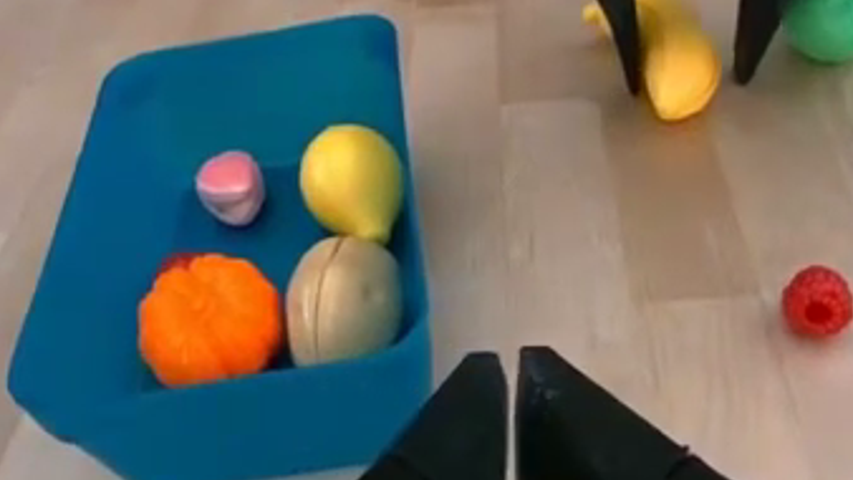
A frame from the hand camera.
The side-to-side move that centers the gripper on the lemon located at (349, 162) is 4.2 cm left.
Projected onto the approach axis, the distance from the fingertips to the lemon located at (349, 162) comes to 22.0 cm.
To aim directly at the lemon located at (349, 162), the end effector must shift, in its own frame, down.
